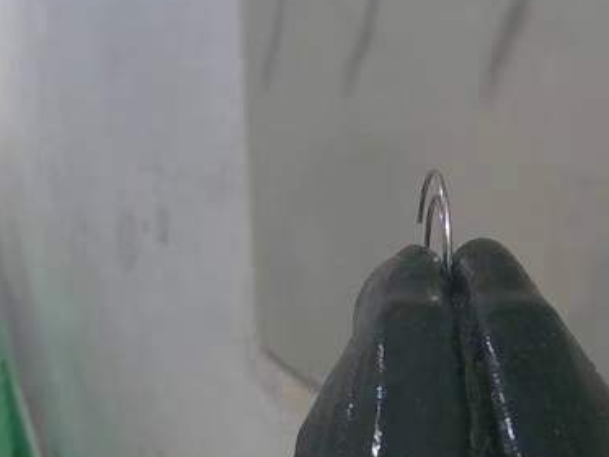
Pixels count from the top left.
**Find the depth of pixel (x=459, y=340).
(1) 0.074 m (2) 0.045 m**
(1) 0.074 m

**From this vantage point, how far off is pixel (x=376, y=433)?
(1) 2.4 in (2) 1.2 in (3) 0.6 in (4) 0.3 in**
(1) 2.4 in

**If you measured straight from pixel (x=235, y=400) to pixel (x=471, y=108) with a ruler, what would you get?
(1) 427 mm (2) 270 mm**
(2) 270 mm

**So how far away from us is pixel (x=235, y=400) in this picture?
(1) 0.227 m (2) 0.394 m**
(2) 0.394 m

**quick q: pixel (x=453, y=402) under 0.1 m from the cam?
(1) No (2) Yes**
(2) Yes

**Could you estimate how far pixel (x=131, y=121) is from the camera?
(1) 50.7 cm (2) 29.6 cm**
(1) 50.7 cm

